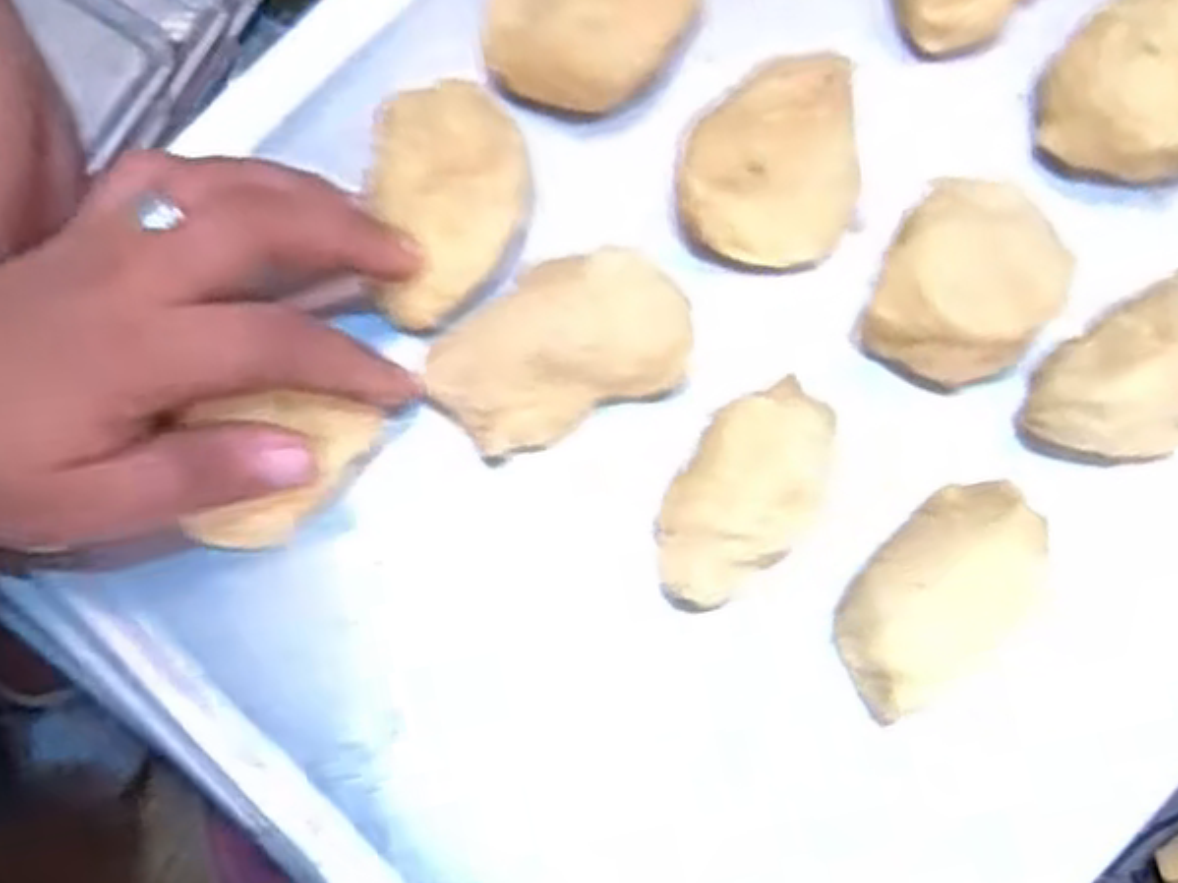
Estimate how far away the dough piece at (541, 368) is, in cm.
35.5
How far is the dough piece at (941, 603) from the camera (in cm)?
33.8
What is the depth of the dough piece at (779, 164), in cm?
36.3
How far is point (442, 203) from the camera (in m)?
0.354
